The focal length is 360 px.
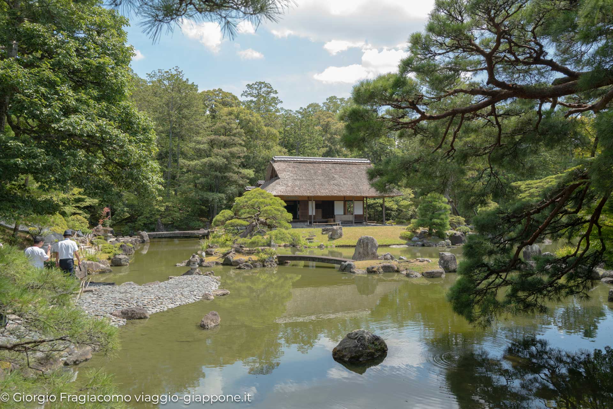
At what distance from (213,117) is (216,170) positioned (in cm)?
907

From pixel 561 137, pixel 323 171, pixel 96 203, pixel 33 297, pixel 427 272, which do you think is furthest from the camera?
pixel 323 171

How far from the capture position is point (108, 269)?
39.3ft

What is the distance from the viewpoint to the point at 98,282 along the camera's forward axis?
32.9ft

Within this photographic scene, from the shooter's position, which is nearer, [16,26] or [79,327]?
[79,327]

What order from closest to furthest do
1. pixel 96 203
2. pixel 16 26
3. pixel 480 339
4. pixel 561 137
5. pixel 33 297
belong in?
1. pixel 33 297
2. pixel 561 137
3. pixel 480 339
4. pixel 16 26
5. pixel 96 203

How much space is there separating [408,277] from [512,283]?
6.29m

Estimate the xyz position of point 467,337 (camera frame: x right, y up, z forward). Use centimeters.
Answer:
(263, -216, 586)

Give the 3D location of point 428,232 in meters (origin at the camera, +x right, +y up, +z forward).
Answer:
(6.88, -1.58, 20.22)

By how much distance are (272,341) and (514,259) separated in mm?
3796

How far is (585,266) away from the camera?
4.90 meters

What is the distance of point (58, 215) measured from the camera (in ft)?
36.7

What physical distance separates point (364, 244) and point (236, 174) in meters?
15.4

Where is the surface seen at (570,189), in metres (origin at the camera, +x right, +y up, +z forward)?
(2.95, 0.17, 4.02)

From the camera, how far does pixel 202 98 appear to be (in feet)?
97.5

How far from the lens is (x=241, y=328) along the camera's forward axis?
6422 mm

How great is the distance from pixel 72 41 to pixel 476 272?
9.18 meters

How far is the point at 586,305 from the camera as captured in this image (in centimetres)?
762

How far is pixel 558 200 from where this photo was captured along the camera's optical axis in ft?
15.0

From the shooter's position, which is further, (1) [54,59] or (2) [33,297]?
(1) [54,59]

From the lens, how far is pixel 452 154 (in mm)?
5246

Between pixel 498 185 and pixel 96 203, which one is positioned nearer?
pixel 498 185

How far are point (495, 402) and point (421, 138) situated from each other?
12.2ft
